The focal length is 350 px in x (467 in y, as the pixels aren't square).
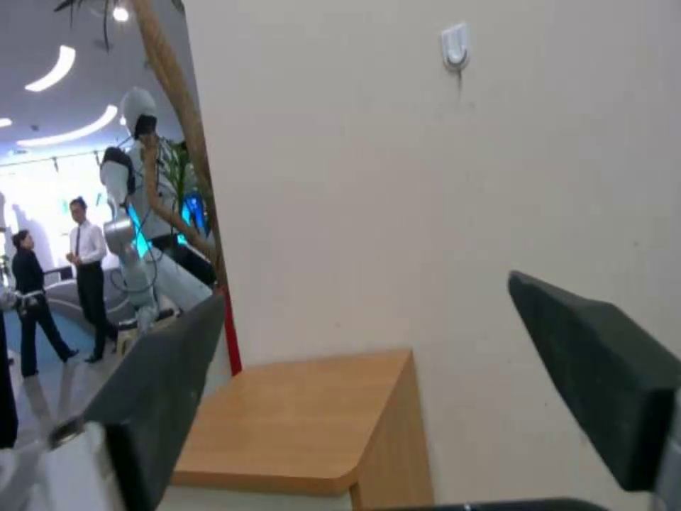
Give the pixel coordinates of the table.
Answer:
(297, 418)

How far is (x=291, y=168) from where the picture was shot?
0.746m

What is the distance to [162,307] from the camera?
180.7cm

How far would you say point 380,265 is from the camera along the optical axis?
70.7 centimetres

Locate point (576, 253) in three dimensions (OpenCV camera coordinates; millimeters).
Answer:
(402, -8, 580)

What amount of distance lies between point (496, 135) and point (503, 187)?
69 mm

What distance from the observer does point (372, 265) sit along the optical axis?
71.2cm

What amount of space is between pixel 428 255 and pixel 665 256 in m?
0.368

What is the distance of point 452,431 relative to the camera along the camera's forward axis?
0.700 meters

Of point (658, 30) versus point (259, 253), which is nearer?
point (658, 30)

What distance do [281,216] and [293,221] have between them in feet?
0.095

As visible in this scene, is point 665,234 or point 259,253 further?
point 259,253

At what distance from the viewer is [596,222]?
1.853 ft

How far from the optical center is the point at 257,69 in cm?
74.2

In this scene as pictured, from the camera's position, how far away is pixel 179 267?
1790 mm

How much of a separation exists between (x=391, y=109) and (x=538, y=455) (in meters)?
0.568

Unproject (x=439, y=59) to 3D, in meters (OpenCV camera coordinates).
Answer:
(0.178, -0.270, 0.616)
